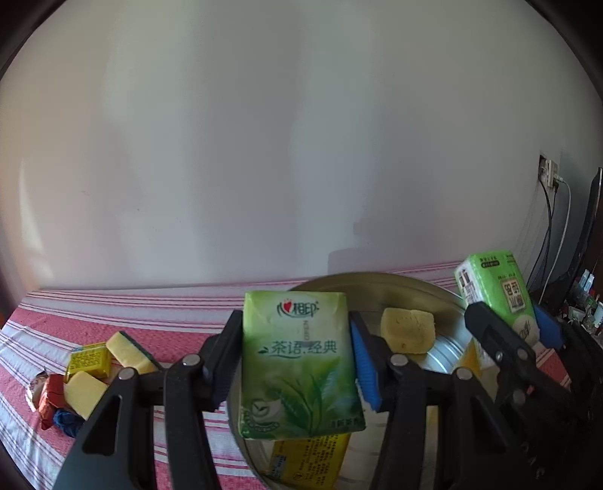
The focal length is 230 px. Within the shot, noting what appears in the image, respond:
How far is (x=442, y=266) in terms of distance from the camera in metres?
0.388

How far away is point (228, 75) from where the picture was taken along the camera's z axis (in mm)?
217

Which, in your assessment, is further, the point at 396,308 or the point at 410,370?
the point at 396,308

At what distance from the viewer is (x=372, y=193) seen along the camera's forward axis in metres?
0.318

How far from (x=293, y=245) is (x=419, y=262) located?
24.6 cm

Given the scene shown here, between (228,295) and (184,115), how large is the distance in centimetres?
25.9

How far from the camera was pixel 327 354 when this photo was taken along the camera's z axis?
9.0cm

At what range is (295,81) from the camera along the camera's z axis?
231mm

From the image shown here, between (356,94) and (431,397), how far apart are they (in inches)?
12.78

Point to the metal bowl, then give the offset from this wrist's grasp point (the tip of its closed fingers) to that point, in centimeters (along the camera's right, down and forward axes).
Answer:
(441, 302), offset (18.1, 2.0, 11.1)

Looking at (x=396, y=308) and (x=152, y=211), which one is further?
(x=152, y=211)

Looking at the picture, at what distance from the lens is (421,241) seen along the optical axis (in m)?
0.372

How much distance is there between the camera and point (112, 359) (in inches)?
7.53

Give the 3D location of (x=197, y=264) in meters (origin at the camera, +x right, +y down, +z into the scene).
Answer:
(-0.151, 0.010, 0.341)

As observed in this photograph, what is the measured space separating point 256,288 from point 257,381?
26.4cm

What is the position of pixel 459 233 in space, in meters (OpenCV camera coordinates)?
(0.328, -0.048, 0.376)

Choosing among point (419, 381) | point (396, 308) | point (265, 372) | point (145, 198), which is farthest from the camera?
point (145, 198)

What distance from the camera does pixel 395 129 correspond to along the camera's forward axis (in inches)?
10.71
